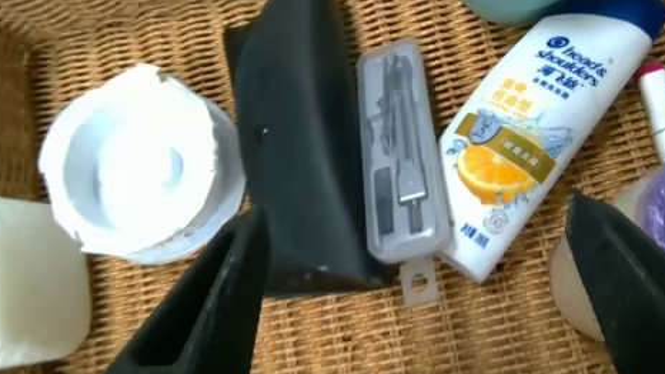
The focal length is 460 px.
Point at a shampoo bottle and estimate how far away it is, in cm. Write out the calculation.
Pixel: (540, 119)
Opposite edges: (484, 80), (579, 148)
Span in pixels = √((579 - 484)² + (148 - 80)²) = 117 px
Actual span ≈ 5.7 cm
Depth = focal length · actual span / span in pixels = 460 · 5.7 / 117 = 22.4 cm
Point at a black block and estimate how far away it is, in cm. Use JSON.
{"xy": [296, 146], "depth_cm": 23.9}
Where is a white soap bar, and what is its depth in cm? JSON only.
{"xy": [12, 284], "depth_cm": 22.2}
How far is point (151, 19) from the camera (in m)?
0.29
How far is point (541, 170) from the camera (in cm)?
21.5
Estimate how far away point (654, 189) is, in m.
0.13
